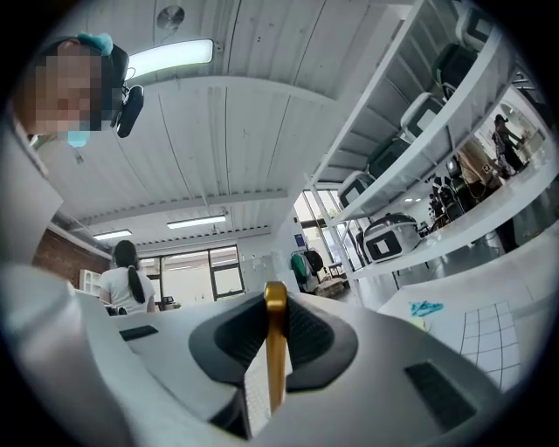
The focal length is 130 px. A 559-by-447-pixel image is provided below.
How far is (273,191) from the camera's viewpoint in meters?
2.650

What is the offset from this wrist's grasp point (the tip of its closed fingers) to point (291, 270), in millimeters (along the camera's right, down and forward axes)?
(333, 1258, 3408)

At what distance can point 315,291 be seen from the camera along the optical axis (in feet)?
9.686

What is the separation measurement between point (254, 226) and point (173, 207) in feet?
7.396

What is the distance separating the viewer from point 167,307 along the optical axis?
7.737ft

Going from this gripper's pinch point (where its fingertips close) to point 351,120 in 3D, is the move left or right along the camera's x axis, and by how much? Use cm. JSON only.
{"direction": "right", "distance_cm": 44.7}

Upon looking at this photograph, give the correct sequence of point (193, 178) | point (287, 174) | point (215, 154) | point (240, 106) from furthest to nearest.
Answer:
1. point (287, 174)
2. point (193, 178)
3. point (215, 154)
4. point (240, 106)

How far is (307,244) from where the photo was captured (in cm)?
410.6

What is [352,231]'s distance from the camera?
483.8cm

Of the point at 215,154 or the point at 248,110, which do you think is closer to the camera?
the point at 248,110

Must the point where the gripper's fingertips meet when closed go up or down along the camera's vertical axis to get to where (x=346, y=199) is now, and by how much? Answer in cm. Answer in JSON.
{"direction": "up", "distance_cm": 22.8}

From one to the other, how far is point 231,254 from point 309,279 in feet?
7.812

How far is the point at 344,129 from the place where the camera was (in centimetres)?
69.1

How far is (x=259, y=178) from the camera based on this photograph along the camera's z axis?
88.46 inches

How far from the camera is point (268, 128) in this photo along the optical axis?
4.849ft

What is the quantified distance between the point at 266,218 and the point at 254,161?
1.941 m

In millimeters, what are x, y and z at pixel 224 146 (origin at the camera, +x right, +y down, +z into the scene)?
(-722, -1000, 1510)

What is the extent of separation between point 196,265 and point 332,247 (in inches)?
175.41

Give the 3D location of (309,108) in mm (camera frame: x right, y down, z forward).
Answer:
(380, -1439, 1338)

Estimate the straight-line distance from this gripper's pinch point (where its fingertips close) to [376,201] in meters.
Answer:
1.013

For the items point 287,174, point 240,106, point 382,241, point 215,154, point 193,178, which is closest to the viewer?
point 382,241

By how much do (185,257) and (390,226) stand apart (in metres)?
4.541

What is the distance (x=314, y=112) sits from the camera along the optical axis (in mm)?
1389

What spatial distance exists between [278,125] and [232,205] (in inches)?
70.80

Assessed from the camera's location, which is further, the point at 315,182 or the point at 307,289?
the point at 307,289

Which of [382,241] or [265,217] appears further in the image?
[265,217]

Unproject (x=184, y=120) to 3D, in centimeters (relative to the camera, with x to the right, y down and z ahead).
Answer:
(-103.5, -111.6, 104.3)
